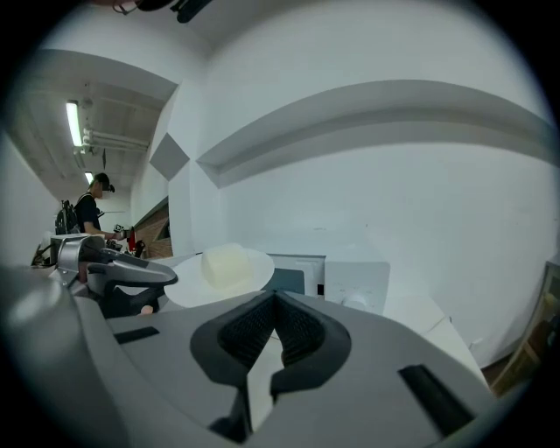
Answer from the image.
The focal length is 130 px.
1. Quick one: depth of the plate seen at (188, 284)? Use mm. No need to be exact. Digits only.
138
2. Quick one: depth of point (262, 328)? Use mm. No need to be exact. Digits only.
82
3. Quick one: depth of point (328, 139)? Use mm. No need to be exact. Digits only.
464
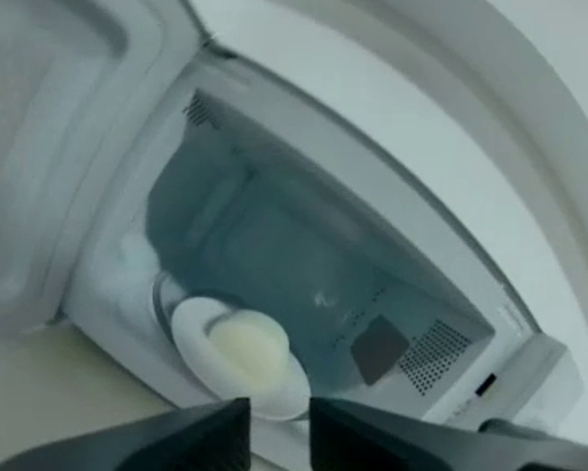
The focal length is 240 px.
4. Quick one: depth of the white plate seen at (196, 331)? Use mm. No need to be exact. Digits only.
195
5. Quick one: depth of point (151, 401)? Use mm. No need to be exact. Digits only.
156
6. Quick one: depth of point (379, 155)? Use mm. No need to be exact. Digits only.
145
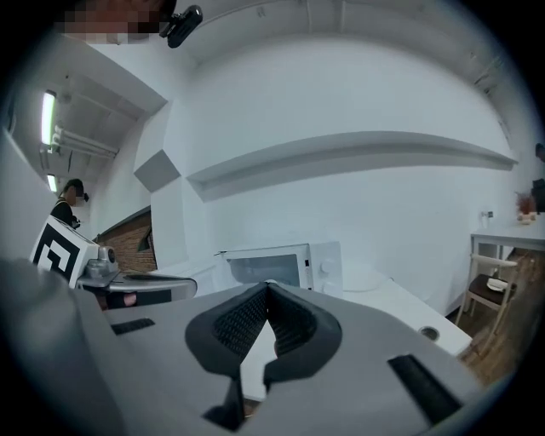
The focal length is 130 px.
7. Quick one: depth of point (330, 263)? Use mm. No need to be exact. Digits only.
362
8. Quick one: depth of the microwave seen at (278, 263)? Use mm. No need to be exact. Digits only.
672
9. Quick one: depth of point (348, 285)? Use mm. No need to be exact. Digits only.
521
